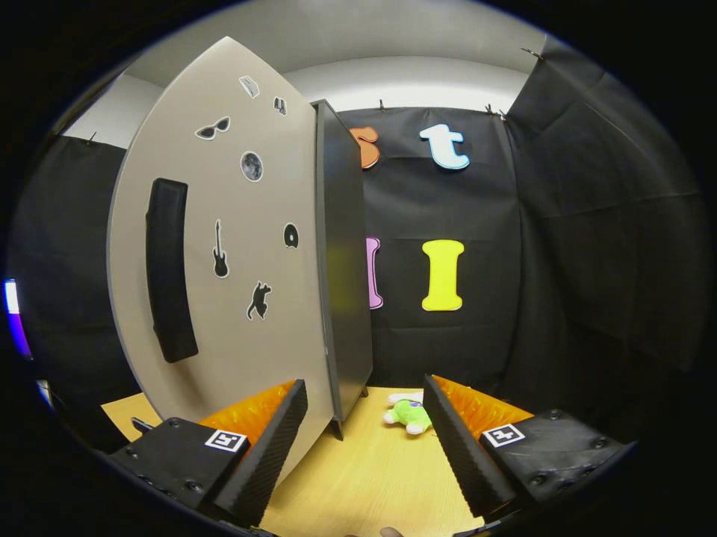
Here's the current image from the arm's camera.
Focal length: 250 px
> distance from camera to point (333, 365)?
Around 428 mm
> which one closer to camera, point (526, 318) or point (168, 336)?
Point (168, 336)
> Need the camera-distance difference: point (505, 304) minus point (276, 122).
Around 511 mm
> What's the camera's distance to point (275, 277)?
Around 297 mm
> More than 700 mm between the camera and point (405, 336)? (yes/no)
Yes
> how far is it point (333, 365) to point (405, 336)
Around 495 mm
